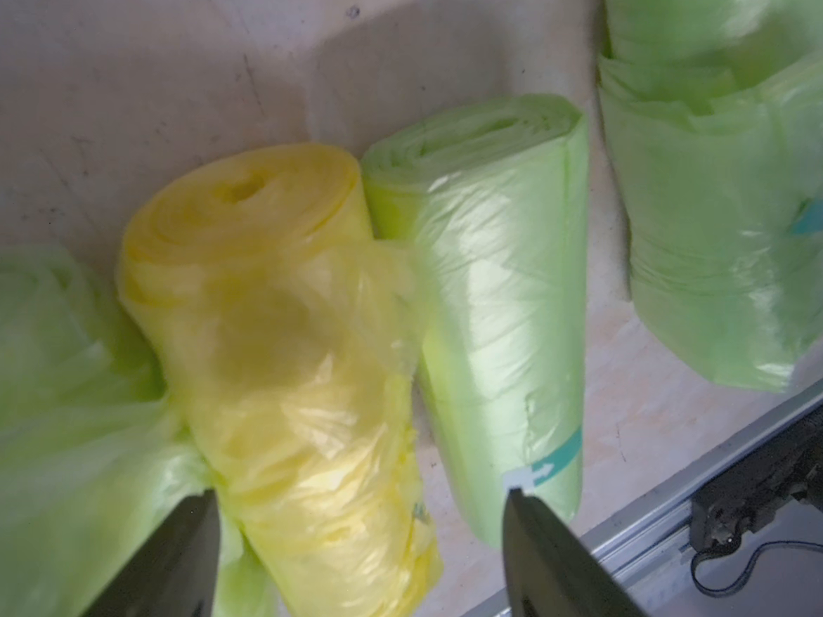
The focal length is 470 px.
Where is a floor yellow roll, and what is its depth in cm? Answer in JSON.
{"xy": [293, 365], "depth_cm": 9.0}
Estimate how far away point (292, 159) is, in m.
0.109
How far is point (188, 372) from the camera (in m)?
0.090
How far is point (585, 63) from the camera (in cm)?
13.7
